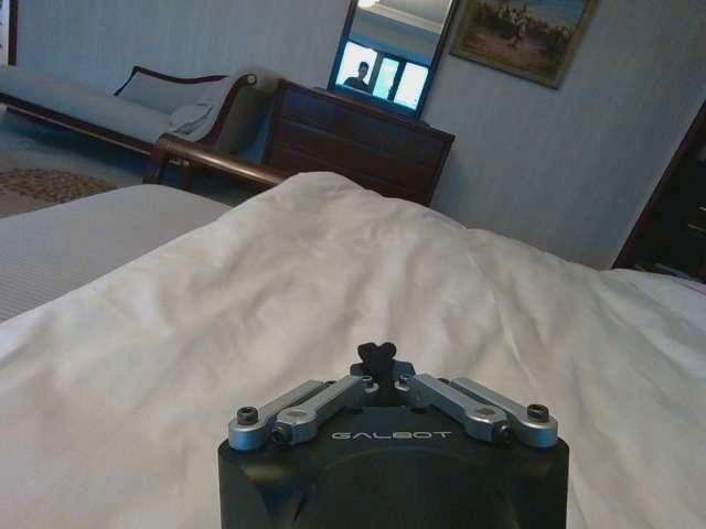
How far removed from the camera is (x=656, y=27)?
286.5 cm

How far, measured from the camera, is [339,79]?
3.105 m

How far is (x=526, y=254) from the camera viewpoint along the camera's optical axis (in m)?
1.202

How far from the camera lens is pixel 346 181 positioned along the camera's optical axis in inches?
52.79

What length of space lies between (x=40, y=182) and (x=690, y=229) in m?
4.054

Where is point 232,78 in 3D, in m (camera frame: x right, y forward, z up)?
(-0.722, 2.525, 1.122)

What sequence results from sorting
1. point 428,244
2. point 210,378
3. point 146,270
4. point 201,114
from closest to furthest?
point 210,378
point 146,270
point 428,244
point 201,114

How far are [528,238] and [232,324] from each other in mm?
3306

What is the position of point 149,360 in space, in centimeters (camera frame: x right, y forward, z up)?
(-15.7, 32.8, -6.9)

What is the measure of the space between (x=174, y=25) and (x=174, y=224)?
2.749m

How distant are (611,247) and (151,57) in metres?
3.770

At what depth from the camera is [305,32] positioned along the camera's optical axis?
3.059 meters

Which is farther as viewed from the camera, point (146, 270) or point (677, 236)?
point (677, 236)

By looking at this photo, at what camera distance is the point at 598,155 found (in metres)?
3.149

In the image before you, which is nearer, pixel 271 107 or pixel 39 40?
pixel 271 107

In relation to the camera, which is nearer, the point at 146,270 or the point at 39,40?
the point at 146,270

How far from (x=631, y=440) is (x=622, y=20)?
3.381 m

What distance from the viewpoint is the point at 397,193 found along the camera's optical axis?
112.86 inches

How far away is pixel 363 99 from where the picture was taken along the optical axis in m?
3.142

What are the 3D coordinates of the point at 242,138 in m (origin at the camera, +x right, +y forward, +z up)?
(-0.769, 2.937, 0.898)

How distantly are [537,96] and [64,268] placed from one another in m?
3.176

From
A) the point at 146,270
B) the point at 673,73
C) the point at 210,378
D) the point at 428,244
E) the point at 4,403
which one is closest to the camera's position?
the point at 4,403

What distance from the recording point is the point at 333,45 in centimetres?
306.8
